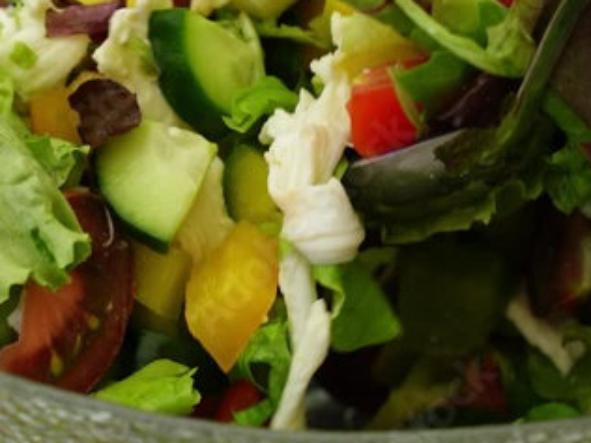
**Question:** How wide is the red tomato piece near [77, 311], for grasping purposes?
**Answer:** I'd put it at 2.2cm.

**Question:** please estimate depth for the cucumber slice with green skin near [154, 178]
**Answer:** Estimated at 40.2cm.

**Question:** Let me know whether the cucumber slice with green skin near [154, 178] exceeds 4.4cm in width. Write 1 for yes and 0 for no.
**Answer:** 0

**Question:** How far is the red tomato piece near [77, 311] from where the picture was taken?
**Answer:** Looks like 38.9cm.

